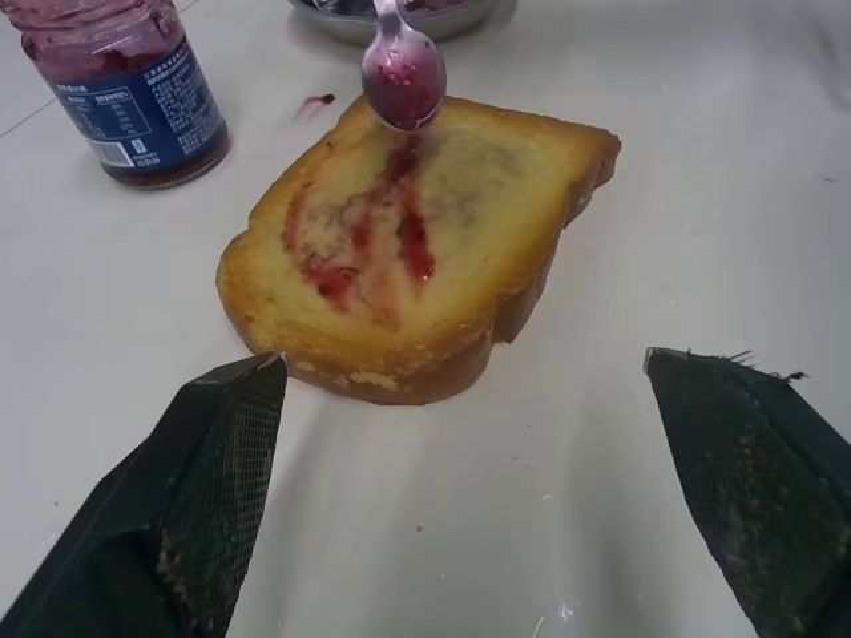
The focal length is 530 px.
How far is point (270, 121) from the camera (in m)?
0.26
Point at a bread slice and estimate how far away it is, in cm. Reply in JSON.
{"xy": [412, 247], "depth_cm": 17.0}
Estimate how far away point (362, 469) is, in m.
0.15
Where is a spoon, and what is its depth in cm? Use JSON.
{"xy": [402, 73], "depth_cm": 16.7}
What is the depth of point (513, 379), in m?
0.16
